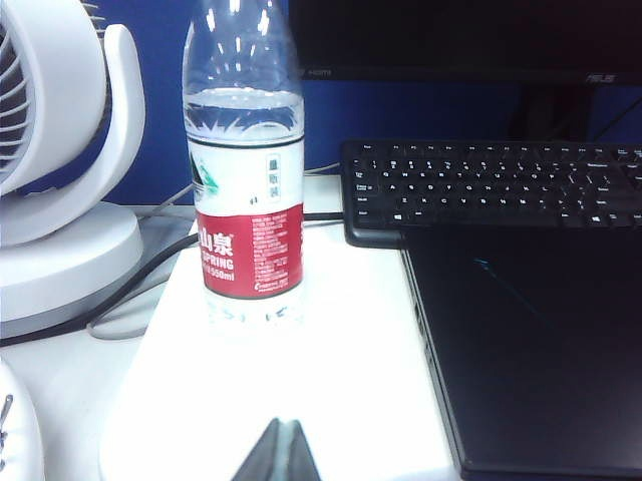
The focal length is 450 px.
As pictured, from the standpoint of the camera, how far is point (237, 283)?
0.263m

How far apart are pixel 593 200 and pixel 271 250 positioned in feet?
1.148

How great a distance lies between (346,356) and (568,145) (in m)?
0.387

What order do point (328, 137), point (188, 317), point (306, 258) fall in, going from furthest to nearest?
point (328, 137) → point (306, 258) → point (188, 317)

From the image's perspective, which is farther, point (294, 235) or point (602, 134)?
point (602, 134)

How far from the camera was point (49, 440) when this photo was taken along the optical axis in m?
0.272

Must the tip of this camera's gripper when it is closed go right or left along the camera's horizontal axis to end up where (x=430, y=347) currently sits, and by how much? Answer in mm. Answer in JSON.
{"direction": "right", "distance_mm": 66}

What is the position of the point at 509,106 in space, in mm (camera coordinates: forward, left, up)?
(588, -231, 174)

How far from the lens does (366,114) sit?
0.588m

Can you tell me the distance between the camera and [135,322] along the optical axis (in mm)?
377

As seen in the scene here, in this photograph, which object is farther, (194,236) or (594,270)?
(194,236)

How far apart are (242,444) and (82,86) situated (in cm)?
29.3

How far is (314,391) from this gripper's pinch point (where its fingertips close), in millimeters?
161

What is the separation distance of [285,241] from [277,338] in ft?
0.214

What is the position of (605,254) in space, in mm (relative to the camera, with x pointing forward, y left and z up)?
(350, -211, -9)

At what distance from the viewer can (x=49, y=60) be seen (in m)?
0.312

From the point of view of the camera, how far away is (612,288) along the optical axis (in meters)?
0.306

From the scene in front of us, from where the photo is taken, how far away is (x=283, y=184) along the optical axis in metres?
0.247

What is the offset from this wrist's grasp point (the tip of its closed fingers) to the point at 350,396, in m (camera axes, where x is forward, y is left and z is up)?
(0.153, -0.021, -0.046)

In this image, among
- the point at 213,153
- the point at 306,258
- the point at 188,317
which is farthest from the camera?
the point at 306,258

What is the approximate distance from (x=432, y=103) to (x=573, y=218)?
24.0cm

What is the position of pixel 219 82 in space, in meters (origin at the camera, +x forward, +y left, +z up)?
(0.221, 0.053, 0.077)

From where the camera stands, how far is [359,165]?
1.552 ft

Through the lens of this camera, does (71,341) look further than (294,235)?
Yes

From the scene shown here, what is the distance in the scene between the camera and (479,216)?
42.5 centimetres

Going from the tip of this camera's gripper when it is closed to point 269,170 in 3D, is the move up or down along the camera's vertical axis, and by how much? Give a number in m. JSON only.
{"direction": "up", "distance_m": 0.075}

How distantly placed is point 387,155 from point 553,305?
25.0 cm
